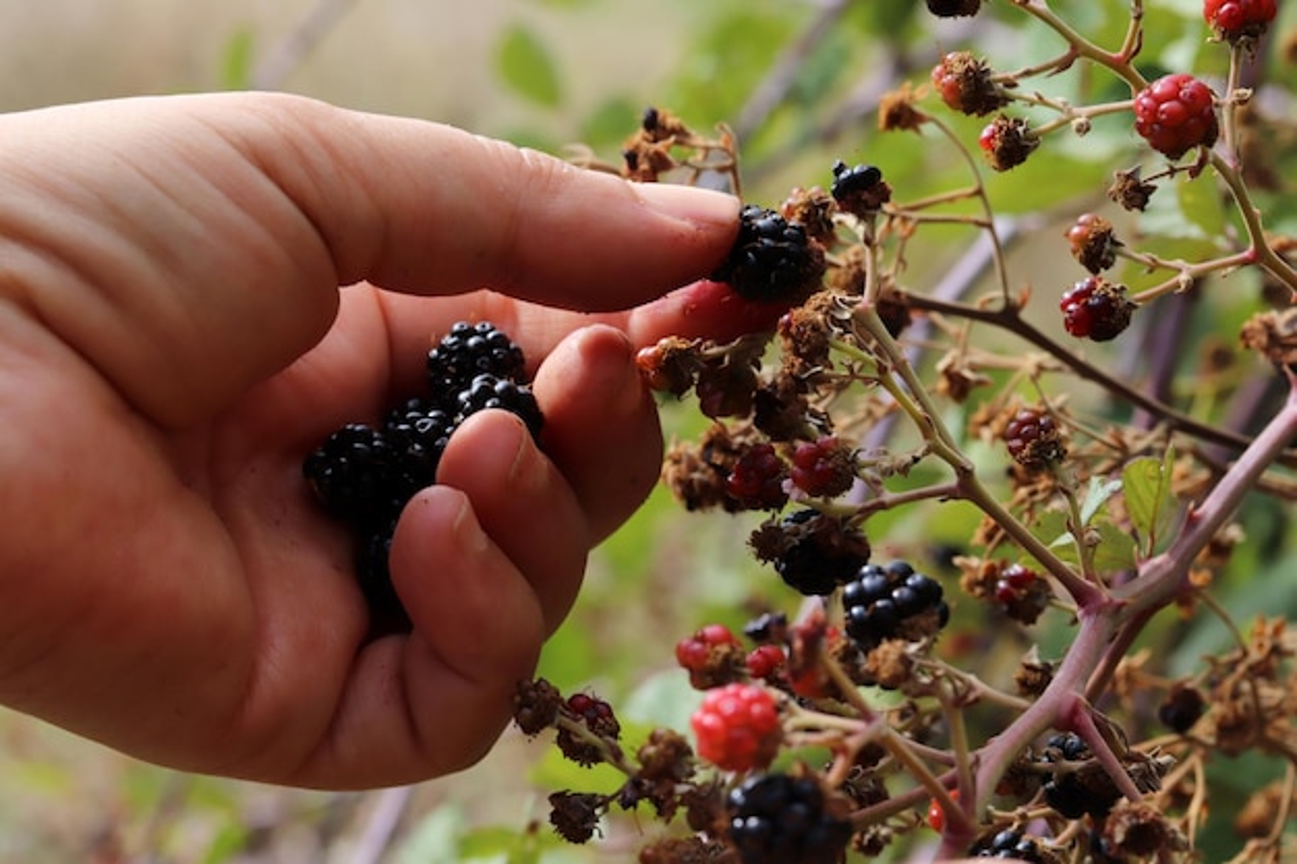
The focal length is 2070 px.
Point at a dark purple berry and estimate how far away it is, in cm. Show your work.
Position in the image: (771, 260)
Edges: (732, 247), (823, 274)
Size in the image = √((823 − 732)² + (274 − 247)²) = 95 px
Physical size ≈ 1.9 cm
Depth = focal length × physical size / size in the image = 2070 × 1.9 / 95 = 41.4 cm
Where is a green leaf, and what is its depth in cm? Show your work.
Position in the image: (1150, 500)
Edges: (1148, 456), (1150, 554)
Size in the image = √((1150 − 1148)² + (554 − 456)²) = 98 px
Physical size ≈ 1.8 cm
Depth = focal length × physical size / size in the image = 2070 × 1.8 / 98 = 38.0 cm
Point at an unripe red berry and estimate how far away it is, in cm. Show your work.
Position in the image: (738, 728)
Edges: (690, 717), (782, 738)
Size in the image = √((782 − 690)² + (738 − 717)²) = 94 px
Physical size ≈ 1.4 cm
Depth = focal length × physical size / size in the image = 2070 × 1.4 / 94 = 30.8 cm
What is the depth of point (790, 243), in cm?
40.2
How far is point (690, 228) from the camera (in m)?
0.42
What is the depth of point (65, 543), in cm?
39.5
